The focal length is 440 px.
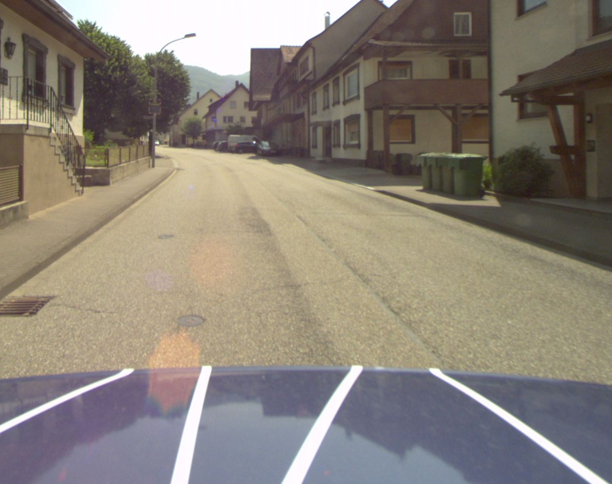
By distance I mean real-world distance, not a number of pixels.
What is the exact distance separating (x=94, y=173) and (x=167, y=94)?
2564 cm

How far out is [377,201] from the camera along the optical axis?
1353 cm

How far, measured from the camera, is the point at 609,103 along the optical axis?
10.2 metres

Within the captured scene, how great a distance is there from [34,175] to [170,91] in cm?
3134

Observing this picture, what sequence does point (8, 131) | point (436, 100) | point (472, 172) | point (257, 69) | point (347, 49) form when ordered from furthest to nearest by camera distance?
point (257, 69)
point (347, 49)
point (436, 100)
point (472, 172)
point (8, 131)

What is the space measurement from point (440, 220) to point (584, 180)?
3.13m

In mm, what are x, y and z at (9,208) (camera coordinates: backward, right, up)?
(-7105, -5301, 482)

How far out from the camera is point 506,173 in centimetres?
1206

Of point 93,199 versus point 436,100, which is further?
point 436,100

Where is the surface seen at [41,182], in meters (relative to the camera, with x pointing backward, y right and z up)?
(-7.98, -5.26, 1.06)

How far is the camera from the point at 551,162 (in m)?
12.5

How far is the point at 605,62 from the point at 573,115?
2.12m

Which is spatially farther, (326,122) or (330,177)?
(326,122)

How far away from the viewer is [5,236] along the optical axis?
6.53 m

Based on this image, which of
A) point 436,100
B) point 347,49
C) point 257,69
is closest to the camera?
point 436,100

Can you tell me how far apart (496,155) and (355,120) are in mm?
10403

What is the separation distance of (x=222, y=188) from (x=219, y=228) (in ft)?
22.9

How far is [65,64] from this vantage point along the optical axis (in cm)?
1119

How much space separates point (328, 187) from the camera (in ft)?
55.6

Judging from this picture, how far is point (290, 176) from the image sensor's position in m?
21.3

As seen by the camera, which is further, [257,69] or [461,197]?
[257,69]

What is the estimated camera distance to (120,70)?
28621 millimetres

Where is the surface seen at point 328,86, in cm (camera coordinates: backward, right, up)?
(-2950, 147, 1035)
